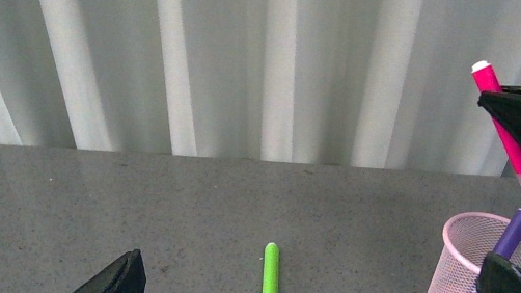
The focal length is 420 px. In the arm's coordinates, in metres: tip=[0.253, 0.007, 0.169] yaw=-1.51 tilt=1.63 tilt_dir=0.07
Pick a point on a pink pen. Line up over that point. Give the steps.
Pink pen: pixel (485, 77)
Where the gripper would land: below the picture
Offset right in the picture ≈ 0.155 m
Offset up in the picture ≈ 0.233 m
Picture right, in the arm's axes = (cos(yaw), sin(yaw)) = (cos(-1.51), sin(-1.51)) = (0.061, -0.998)
Picture up, in the arm's axes = (-sin(yaw), cos(yaw)) = (0.998, 0.061)
Move = offset right × picture right + offset up × picture up = 0.155 × (0.061, -0.998) + 0.233 × (0.998, 0.061) = (0.242, -0.140) m
New position = tip + move = (0.253, 0.007) + (0.242, -0.140) = (0.495, -0.133) m
Length of the move = √(0.242² + (-0.140)²) = 0.280 m
Lined up to begin with (within 0.02 m)? 0.280 ≥ 0.02, so no
